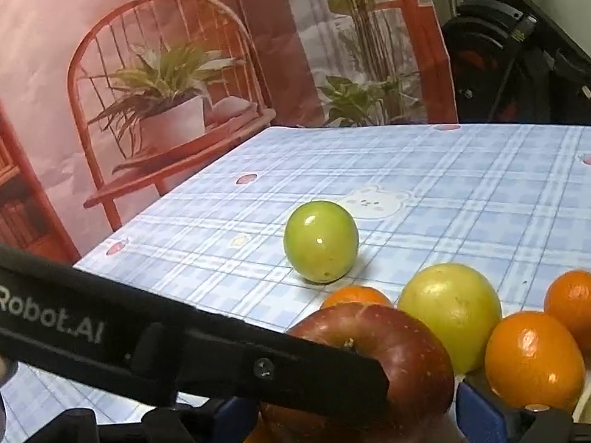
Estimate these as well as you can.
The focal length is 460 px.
Input: Edge to edge, how wide is the green fruit @ [320, 231]? Reply in plain English.
Output: Close to 1.7 inches.
Input: Which one is closer up, the green fruit @ [320, 231] or the red apple? Reply in plain English.
Output: The red apple is closest.
Input: I need the actual distance from the red apple @ [414, 360] to the green fruit @ [320, 231], not the on-screen one. Reply in plain English.
Output: Around 5.3 inches, point to point.
